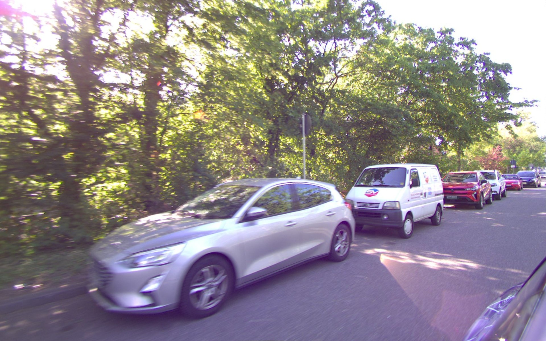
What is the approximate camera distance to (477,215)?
9608 mm

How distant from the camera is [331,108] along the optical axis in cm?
1331

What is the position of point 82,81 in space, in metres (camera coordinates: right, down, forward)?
(-3.31, -1.47, 5.00)

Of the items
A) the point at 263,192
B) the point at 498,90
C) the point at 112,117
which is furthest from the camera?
the point at 498,90

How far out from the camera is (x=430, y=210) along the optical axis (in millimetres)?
7601

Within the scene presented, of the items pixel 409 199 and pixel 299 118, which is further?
pixel 299 118

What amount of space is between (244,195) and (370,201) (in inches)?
163

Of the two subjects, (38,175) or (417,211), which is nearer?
(38,175)

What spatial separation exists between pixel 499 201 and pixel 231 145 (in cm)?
1357

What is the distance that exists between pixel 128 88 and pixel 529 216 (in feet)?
39.8

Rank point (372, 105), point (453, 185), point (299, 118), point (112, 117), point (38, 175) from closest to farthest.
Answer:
point (38, 175) < point (112, 117) < point (299, 118) < point (372, 105) < point (453, 185)

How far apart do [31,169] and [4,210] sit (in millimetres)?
1322

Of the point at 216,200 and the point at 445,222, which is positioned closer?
the point at 216,200

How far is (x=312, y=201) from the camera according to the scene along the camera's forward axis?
4939mm

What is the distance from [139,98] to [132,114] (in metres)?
1.07

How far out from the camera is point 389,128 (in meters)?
11.3

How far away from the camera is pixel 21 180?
17.6 feet

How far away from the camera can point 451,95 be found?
16.4 m

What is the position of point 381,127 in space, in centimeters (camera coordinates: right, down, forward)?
(461, -158, 1164)

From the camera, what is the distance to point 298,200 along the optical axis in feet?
14.7

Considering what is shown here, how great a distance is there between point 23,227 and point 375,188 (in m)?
7.14

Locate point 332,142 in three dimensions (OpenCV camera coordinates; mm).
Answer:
(2584, -969, 11668)

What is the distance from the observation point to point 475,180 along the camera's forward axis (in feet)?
39.2
